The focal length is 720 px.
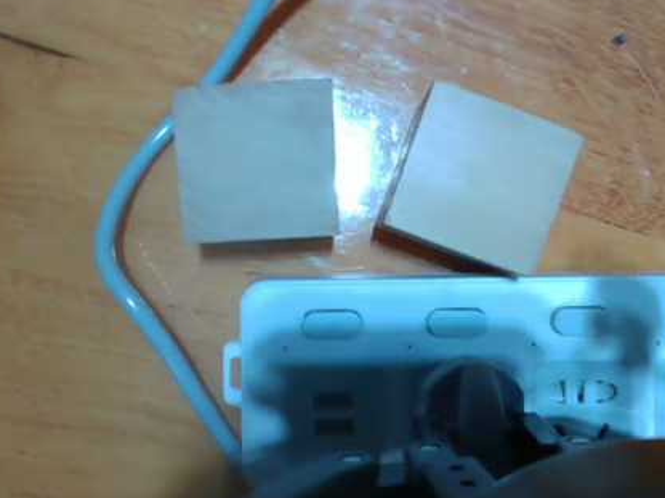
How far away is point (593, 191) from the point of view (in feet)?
0.898

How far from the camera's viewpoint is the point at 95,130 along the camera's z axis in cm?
27.1

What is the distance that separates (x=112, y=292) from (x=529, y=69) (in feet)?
0.578

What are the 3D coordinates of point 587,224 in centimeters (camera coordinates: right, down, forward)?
(9.7, -0.9, 27.4)

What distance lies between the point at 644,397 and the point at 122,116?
0.690ft

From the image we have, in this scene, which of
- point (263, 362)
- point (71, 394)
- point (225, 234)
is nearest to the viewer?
point (225, 234)

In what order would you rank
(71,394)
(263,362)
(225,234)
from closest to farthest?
1. (225,234)
2. (263,362)
3. (71,394)

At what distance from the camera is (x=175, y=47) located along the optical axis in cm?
27.1

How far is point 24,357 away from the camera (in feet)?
0.887

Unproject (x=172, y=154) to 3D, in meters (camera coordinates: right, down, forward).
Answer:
(-0.059, -0.035, 0.271)

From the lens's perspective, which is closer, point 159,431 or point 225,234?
point 225,234

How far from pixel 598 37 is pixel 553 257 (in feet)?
0.277

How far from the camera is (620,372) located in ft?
0.795

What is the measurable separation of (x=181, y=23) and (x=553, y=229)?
159 millimetres

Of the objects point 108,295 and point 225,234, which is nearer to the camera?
point 225,234

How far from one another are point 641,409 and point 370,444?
93mm

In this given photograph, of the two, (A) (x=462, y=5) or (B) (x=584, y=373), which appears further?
(A) (x=462, y=5)

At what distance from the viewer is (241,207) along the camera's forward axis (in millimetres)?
222

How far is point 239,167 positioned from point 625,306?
5.35 inches

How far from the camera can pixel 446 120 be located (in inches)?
8.83

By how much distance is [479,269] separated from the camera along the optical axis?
0.837ft

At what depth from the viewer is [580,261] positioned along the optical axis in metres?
0.273

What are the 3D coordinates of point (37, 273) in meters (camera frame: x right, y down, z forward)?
(-0.108, 0.009, 0.270)
